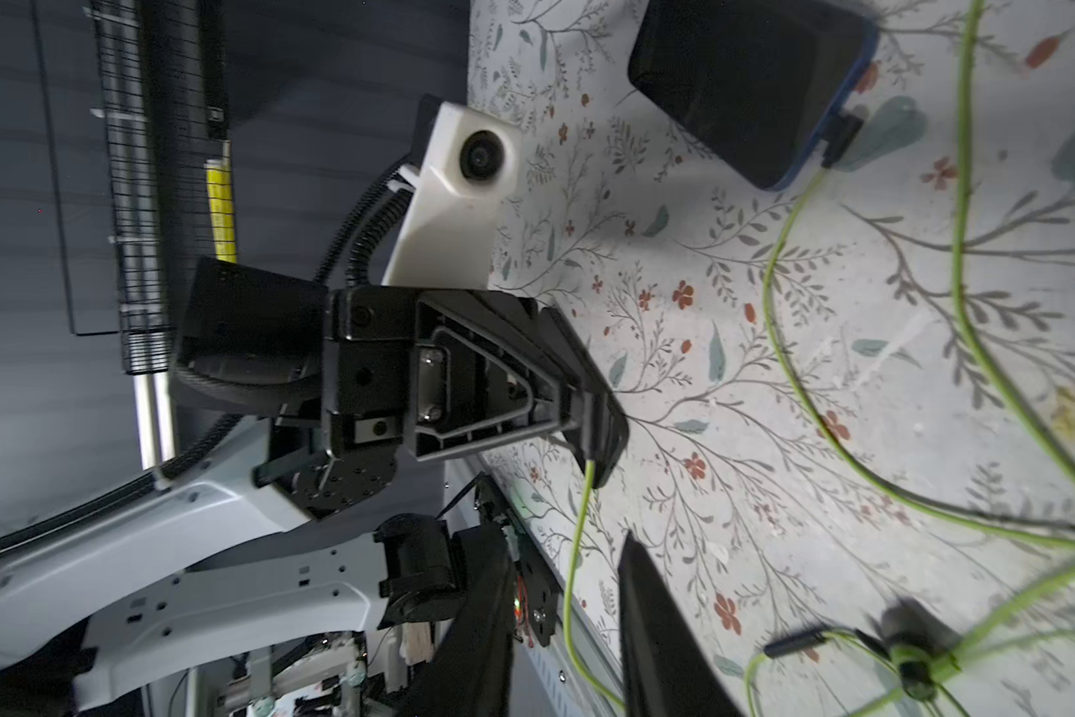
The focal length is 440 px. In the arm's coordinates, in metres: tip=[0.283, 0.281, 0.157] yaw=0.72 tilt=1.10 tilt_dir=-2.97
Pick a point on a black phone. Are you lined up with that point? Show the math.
Black phone: pixel (749, 57)
Spot straight below the gripper: (900, 466)
Offset right in the picture ~ -0.058 m
Offset up in the picture ~ 0.175 m
Picture right, in the arm's axes = (cos(yaw), sin(yaw)) = (cos(0.72), sin(0.72)) = (0.752, 0.659)
Picture up, in the arm's axes = (-sin(yaw), cos(yaw)) = (-0.659, 0.752)
Move = offset right * picture right + offset up * picture up = -0.058 * (0.752, 0.659) + 0.175 * (-0.659, 0.752) = (-0.159, 0.093) m
New position = tip + move = (0.283, 0.281) + (-0.159, 0.093) = (0.124, 0.374) m
Distance to move = sqrt((-0.159)**2 + 0.093**2) = 0.184 m
Lined up (within 0.02 m)? 0.184 >= 0.02, so no
